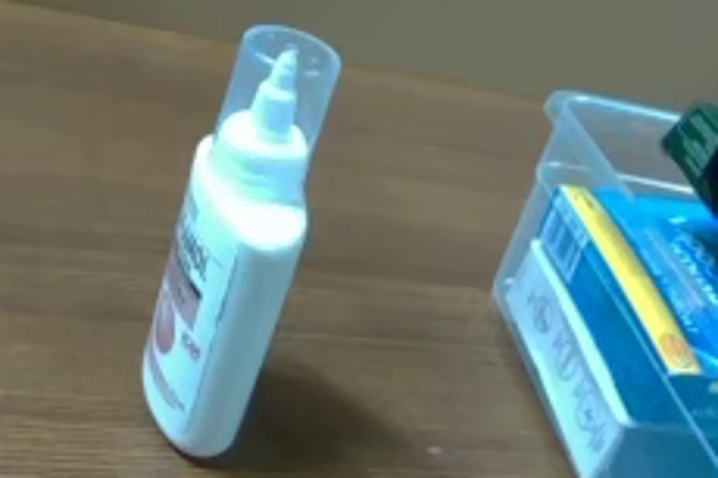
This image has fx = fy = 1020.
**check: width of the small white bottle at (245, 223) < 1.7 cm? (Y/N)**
N

